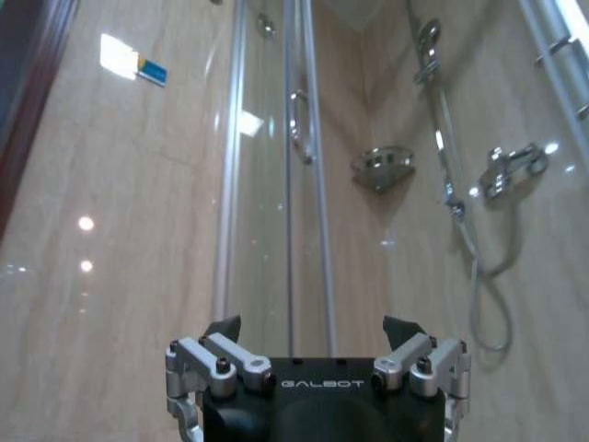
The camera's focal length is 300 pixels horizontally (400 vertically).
Input: The spot at pixel x=103, y=302 — depth, in centimetres?
Output: 75.5 centimeters.
Input: What is the distance between the camera and the spot at pixel x=550, y=369, in centimetres?
Output: 87.3 centimeters.
Input: From where this photo was taken, how far away is the spot at pixel x=90, y=364, in centimetres?
Output: 70.2 centimeters.
Input: Checking: how far is the spot at pixel x=492, y=38 from my camera right now, in centimetres?
Output: 123.8 centimeters.
